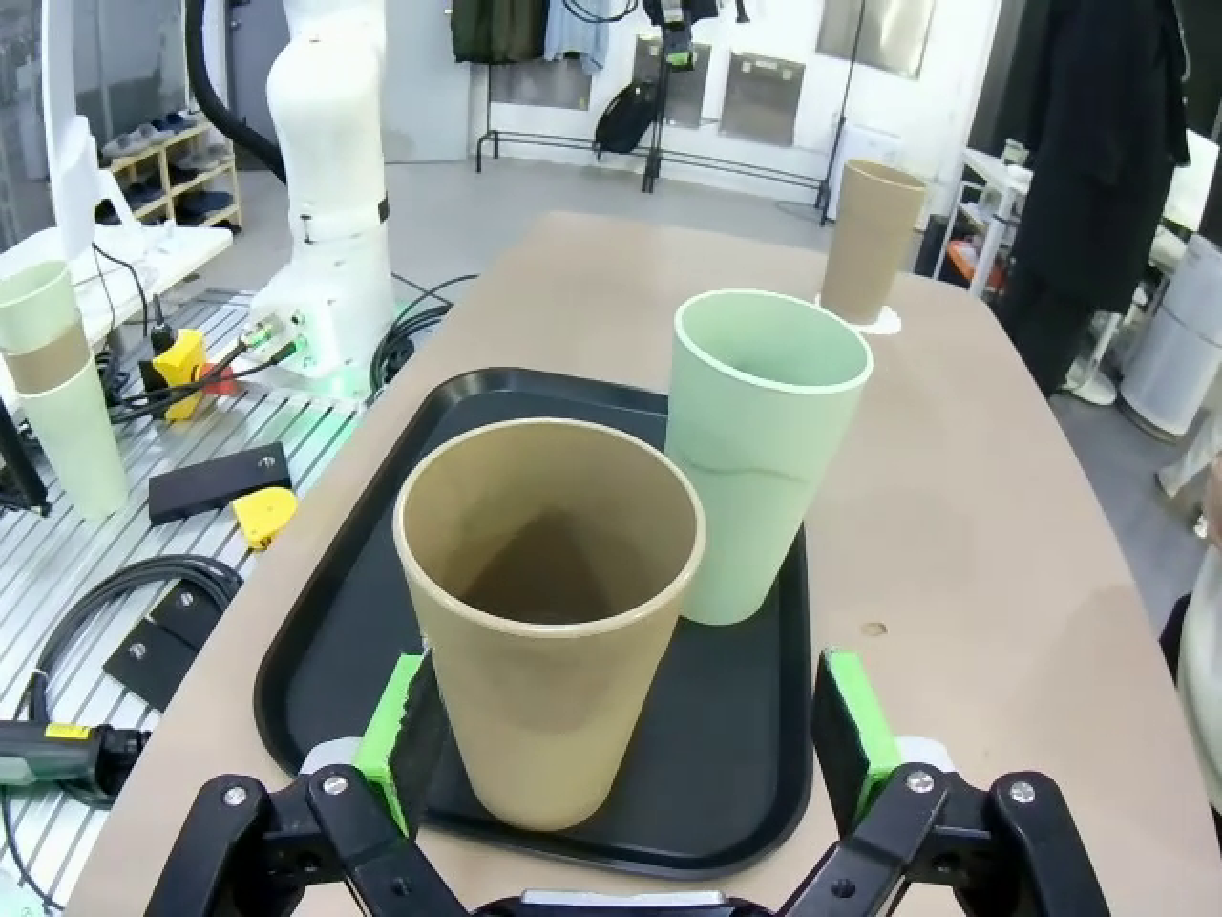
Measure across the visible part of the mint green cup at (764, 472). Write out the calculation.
True span ~ 16.5 cm
Edge pixels: (754, 614), (777, 295)
Span in the image = sqrt((777 - 754)**2 + (614 - 295)**2) = 320 px
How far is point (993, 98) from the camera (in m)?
3.035
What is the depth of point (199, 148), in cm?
260.0
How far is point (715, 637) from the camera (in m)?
0.354
